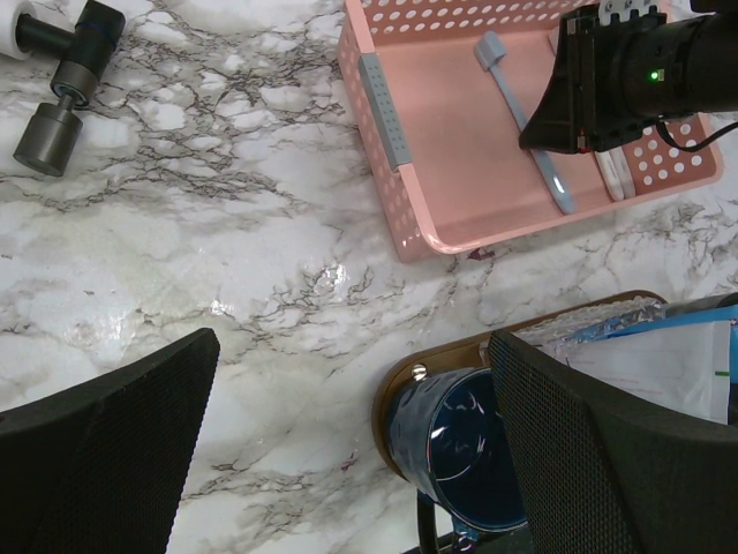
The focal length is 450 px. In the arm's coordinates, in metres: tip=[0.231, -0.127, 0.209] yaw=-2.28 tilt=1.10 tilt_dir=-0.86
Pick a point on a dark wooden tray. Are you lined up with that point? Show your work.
Dark wooden tray: pixel (404, 379)
Going straight down, the gripper lands at: (286, 360)
Gap right in the picture ≈ 0.083 m
Gap up in the picture ≈ -0.013 m
Picture right, in the arm's axes = (cos(yaw), sin(yaw)) = (cos(-2.28), sin(-2.28)) = (-0.651, -0.759)
Picture up, in the arm's axes = (-sin(yaw), cos(yaw)) = (0.759, -0.651)
Move = gap right × picture right + gap up × picture up = 0.083 × (-0.651, -0.759) + (-0.013) × (0.759, -0.651) = (-0.064, -0.055) m
Target = tip + move = (0.231, -0.127) + (-0.064, -0.055) = (0.167, -0.182) m
Length of the move = √((-0.064)² + (-0.055)²) = 0.084 m
Lined up (within 0.02 m)? 0.084 ≥ 0.02, so no
